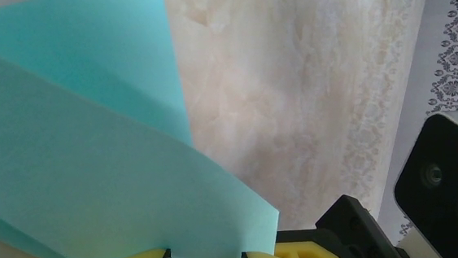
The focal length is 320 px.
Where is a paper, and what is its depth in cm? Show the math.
Pixel: (93, 183)
Opposite edges: (60, 253), (123, 116)
Size in pixels = sqrt((123 - 60)**2 + (253 - 116)**2) = 151 px
True size ~ 3.7 cm
Distance from the camera = focal length * true size / size in pixels = 320 * 3.7 / 151 = 7.8 cm
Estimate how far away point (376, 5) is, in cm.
29.9
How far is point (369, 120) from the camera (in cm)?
37.2
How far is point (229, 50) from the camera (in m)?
0.125
